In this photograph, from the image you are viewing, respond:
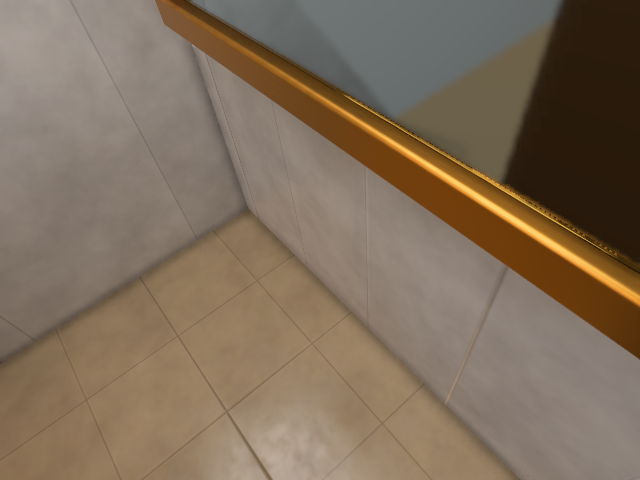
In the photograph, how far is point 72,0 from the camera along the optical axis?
35.64 inches

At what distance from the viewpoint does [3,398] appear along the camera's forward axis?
1.252m

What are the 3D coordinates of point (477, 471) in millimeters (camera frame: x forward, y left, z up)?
(1018, -380, -558)

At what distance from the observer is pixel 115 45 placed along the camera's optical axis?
1.008 metres

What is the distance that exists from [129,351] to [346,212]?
848 mm

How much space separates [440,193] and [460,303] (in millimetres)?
362

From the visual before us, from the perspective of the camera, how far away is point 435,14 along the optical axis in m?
0.370

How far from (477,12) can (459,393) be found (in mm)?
884

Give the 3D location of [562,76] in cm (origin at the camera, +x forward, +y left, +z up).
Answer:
(31.3, -18.0, 12.1)

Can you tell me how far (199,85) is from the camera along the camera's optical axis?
120.5 cm

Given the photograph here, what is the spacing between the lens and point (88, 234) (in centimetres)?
125.7

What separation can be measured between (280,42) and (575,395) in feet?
2.263

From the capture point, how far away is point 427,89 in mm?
428

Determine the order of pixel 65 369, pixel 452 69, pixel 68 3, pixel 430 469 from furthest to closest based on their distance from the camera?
pixel 65 369, pixel 430 469, pixel 68 3, pixel 452 69

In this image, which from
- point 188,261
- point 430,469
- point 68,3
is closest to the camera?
point 68,3

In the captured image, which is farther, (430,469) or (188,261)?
(188,261)

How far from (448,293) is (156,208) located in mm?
977

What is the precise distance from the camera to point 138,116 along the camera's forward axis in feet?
3.756

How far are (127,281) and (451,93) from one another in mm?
1348

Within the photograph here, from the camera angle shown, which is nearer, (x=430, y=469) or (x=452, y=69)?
(x=452, y=69)

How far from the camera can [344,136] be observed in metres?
0.568

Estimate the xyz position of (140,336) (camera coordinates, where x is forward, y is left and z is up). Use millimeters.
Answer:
(1335, 567, -305)
